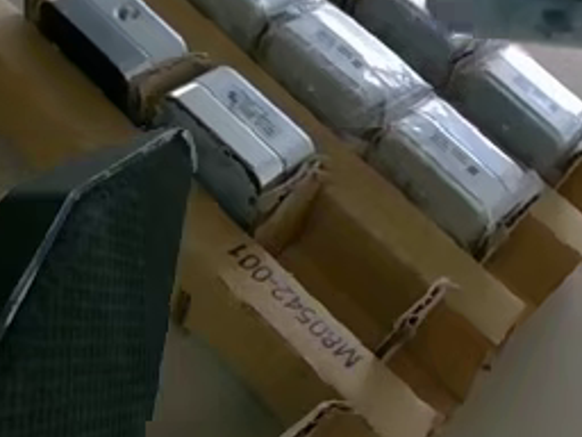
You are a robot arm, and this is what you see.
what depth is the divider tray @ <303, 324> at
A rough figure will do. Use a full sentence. The estimated depth of the divider tray @ <303, 324> from the camera is 236 mm.
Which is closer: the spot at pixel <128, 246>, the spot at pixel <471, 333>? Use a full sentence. Looking at the spot at pixel <128, 246> and the spot at pixel <471, 333>, what sits nearer the lens is the spot at pixel <128, 246>.
